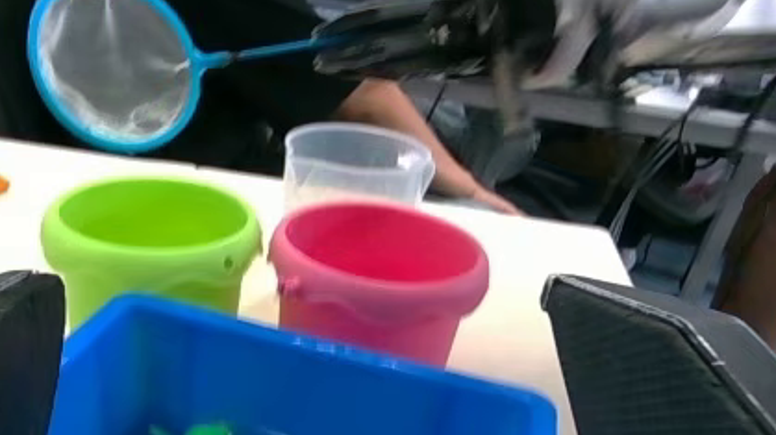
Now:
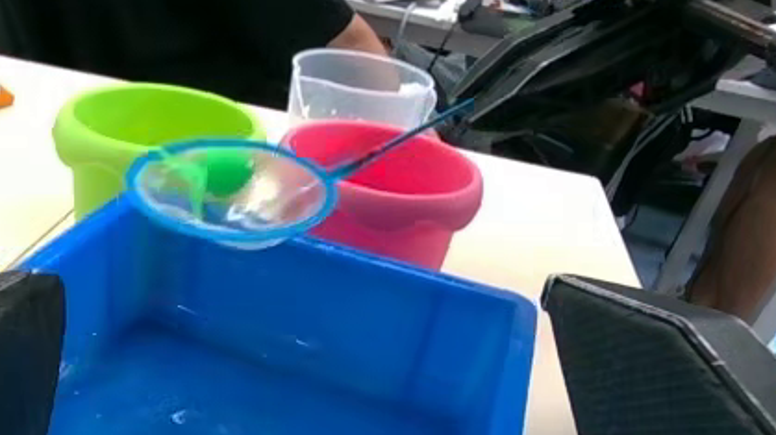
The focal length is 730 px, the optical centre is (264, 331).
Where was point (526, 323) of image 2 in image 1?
[546, 422]
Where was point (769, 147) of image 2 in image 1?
out of view
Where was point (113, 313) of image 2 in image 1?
[108, 425]
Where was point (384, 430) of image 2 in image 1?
out of view
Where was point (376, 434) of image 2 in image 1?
out of view
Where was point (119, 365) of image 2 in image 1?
out of view
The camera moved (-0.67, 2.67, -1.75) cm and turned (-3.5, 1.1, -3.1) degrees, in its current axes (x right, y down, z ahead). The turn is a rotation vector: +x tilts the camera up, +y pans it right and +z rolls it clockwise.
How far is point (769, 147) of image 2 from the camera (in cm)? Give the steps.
Same point in image 1: out of view, so can't triangulate
Depth by eye ≈ 128.7 cm
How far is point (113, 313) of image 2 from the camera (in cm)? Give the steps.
Same point in image 1: (108, 425)
Lens distortion: small
With the camera's turn undone = (108, 425) rotated by (3.5, -1.1, 3.1) degrees = (91, 371)
Disparity in y = 371 - 313 = 58 px
Pixels from centre = 371 - 331 = 40 px
Depth = (focal length · move down - pixels from centre · move ahead) / disparity = (730 · 2.67 - 40 · (-1.75)) / 58 = (1949.1 - (-70)) / 58 = 2019.1 / 58 = 34.8 cm
